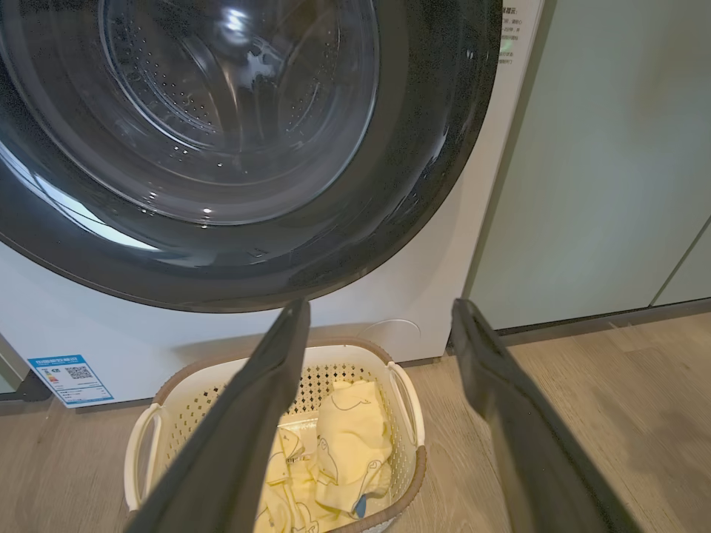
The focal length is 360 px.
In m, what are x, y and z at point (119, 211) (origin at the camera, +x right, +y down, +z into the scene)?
(-0.229, -0.054, 0.366)

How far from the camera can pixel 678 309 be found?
2.584 feet

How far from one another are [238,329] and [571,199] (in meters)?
0.480

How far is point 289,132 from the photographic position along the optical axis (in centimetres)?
37.2

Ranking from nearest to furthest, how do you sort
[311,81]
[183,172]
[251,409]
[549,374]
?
[251,409] → [311,81] → [183,172] → [549,374]

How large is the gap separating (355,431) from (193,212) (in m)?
0.322

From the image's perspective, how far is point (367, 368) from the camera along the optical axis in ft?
1.670

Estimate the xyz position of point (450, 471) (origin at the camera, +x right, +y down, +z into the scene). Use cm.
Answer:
(13.6, 29.4, 51.3)

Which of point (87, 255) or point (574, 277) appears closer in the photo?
point (87, 255)

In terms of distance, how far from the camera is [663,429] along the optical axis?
0.561 meters

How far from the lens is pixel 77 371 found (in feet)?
1.685

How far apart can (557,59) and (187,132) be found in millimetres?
378

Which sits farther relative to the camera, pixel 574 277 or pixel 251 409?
pixel 574 277

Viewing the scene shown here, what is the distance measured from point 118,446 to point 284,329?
0.620 meters

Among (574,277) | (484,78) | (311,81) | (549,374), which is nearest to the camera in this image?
(484,78)

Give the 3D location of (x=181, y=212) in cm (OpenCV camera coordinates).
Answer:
(-18.0, -5.6, 38.9)

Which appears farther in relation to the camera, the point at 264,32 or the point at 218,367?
the point at 218,367

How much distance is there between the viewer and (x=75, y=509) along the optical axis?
488 millimetres

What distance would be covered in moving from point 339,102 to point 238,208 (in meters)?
0.158

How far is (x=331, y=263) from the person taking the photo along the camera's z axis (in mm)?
408

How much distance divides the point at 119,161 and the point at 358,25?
0.868ft

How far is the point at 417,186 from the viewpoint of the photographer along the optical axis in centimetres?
36.1

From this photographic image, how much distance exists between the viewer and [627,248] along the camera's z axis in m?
0.546
